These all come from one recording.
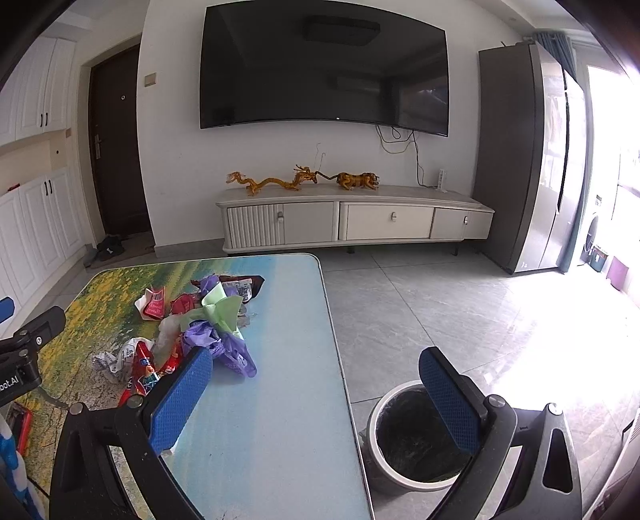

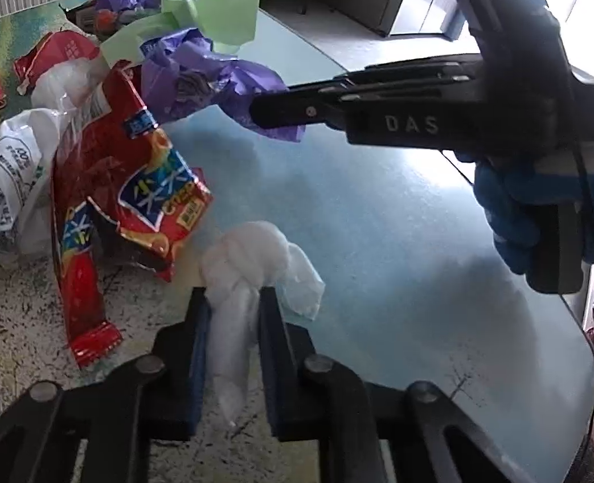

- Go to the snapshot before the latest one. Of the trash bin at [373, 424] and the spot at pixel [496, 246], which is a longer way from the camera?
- the spot at pixel [496, 246]
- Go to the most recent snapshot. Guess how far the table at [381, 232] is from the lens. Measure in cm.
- ~16.9 centimeters
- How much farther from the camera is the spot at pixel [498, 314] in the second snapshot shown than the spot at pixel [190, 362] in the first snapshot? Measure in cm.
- 7.4 centimeters
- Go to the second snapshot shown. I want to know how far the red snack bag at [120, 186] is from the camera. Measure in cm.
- ~10.3 centimeters
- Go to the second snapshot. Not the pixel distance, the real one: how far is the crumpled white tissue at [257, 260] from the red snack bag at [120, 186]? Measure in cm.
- ~5.3 centimeters
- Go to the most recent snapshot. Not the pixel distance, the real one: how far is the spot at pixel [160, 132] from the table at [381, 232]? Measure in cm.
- ~11.2 centimeters
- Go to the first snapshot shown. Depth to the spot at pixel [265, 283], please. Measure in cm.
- ~42.4 centimeters
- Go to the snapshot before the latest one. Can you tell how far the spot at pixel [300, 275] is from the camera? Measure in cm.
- ~44.7 centimeters
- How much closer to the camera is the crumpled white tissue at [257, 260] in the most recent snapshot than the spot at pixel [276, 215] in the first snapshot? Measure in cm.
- 110.1 centimeters
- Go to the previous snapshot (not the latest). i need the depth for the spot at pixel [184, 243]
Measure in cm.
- ~150.7 centimeters
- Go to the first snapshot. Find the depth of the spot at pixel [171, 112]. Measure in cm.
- ~103.0 centimeters
